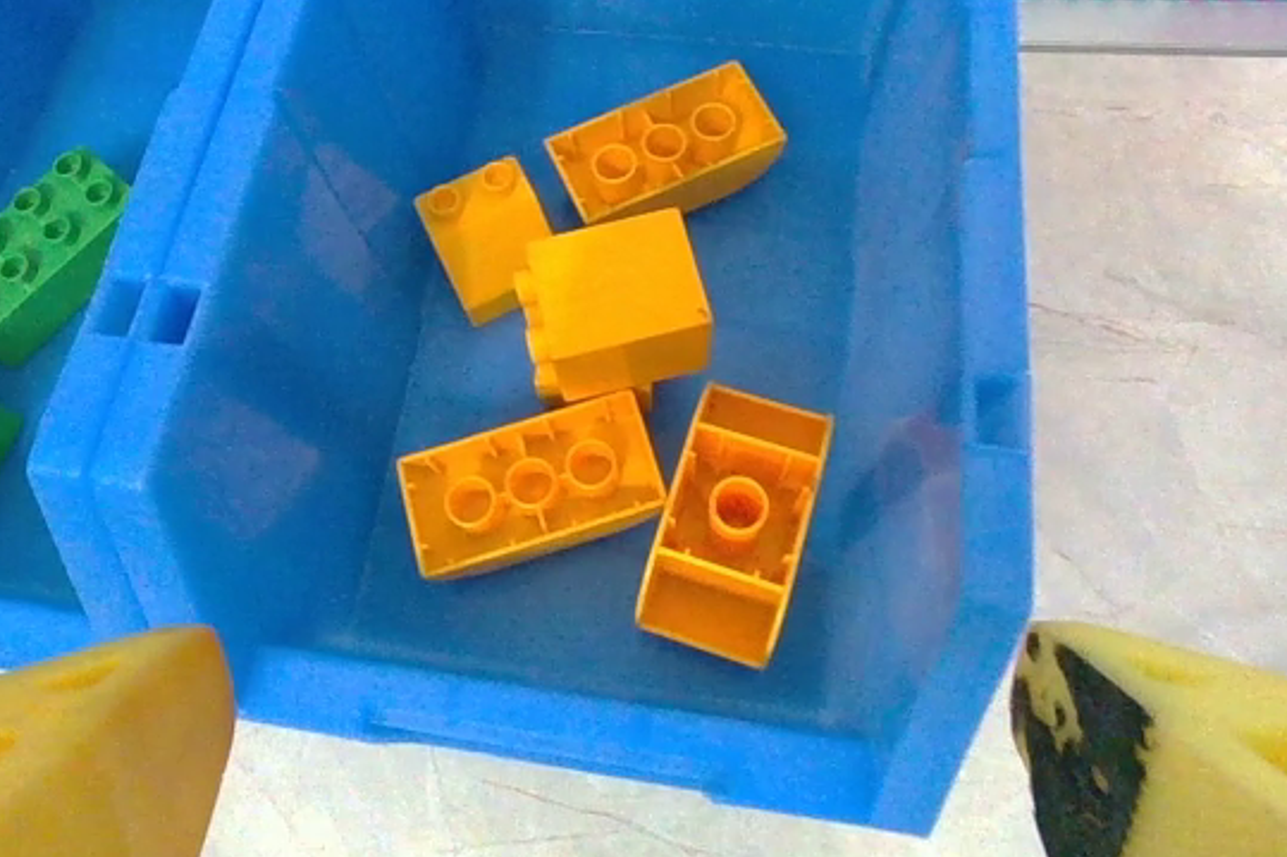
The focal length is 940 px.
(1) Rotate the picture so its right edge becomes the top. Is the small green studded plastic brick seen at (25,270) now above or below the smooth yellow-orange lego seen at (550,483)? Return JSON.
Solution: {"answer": "below"}
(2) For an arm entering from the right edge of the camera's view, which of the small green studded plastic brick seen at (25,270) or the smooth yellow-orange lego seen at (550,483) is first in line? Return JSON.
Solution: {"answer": "the smooth yellow-orange lego"}
